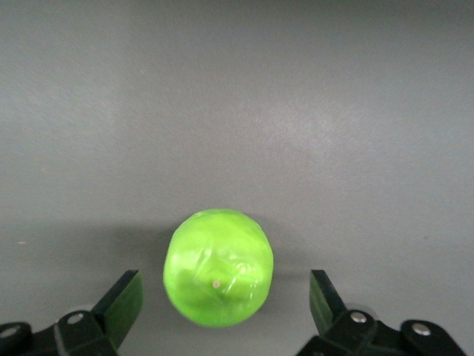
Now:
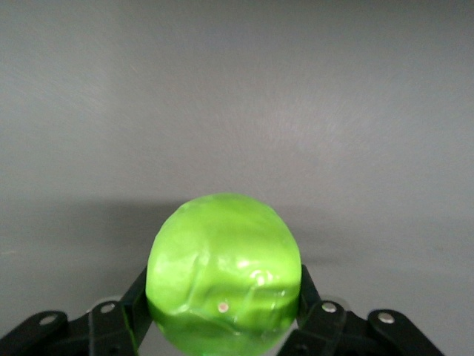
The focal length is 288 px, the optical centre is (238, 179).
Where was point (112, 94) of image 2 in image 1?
[121, 96]
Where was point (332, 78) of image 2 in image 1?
[322, 80]
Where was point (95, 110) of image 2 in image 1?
[105, 110]
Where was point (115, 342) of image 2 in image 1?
on the gripper
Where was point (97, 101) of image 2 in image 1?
[107, 103]
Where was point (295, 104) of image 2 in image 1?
[289, 104]
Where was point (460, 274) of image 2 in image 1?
[448, 261]
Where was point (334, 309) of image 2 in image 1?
on the gripper
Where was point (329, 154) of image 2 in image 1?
[321, 149]
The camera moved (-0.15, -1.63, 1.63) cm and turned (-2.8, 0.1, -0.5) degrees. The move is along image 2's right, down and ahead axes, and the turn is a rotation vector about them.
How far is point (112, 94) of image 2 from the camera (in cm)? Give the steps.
Match in image 1: (121, 96)
Lens distortion: small
Corrected for the turn = (121, 96) rotated by (2.8, -0.1, 0.5) degrees = (119, 79)
Disparity in y = 79 - 94 = -15 px
Pixels from centre = 79 - 179 = -100 px
Depth = (focal length · move down - pixels from centre · move ahead) / disparity = (288 · (-1.63) - (-100) · 1.63) / (-15) = (-469.44 - (-163)) / (-15) = -306.44 / (-15) = 20.4 cm
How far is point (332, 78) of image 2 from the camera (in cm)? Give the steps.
Match in image 1: (322, 80)
Lens distortion: small
Corrected for the turn = (322, 80) rotated by (2.8, -0.1, 0.5) degrees = (324, 65)
Disparity in y = 65 - 78 = -13 px
Pixels from centre = 65 - 179 = -114 px
Depth = (focal length · move down - pixels from centre · move ahead) / disparity = (288 · (-1.63) - (-114) · 1.63) / (-13) = (-469.44 - (-185.82)) / (-13) = -283.62 / (-13) = 21.8 cm
